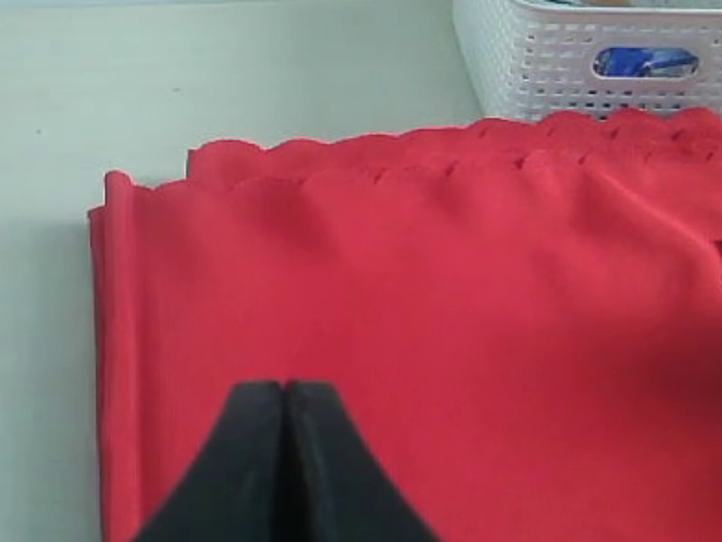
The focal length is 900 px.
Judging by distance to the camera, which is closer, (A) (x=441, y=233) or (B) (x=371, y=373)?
(B) (x=371, y=373)

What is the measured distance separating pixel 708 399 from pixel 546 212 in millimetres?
122

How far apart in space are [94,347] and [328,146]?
172 mm

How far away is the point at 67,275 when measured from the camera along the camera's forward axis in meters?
0.41

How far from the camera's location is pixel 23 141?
0.49 metres

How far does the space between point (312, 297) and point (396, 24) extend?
30.0 centimetres

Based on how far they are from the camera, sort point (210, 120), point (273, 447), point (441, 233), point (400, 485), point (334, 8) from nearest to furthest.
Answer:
point (273, 447)
point (400, 485)
point (441, 233)
point (210, 120)
point (334, 8)

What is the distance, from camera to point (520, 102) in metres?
0.50

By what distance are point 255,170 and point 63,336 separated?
135 millimetres

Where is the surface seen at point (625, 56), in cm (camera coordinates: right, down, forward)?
(13.7, -11.2, 48.1)

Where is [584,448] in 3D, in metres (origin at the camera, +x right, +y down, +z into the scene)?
(0.081, 0.064, 0.347)

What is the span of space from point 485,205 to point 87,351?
20.5 centimetres

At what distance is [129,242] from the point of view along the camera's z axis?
0.40 m

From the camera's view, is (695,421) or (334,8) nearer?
(695,421)

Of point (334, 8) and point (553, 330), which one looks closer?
point (553, 330)

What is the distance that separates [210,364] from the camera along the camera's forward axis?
14.24 inches

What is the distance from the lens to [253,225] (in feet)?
1.41

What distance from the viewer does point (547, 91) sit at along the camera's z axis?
49.7 centimetres

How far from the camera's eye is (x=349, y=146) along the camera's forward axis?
0.48m

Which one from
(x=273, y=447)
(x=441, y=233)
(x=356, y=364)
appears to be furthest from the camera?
(x=441, y=233)

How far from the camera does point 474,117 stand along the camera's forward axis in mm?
537

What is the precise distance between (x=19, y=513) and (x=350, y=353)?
139 mm

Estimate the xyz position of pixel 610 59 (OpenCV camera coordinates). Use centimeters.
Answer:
(13.0, -11.1, 48.3)
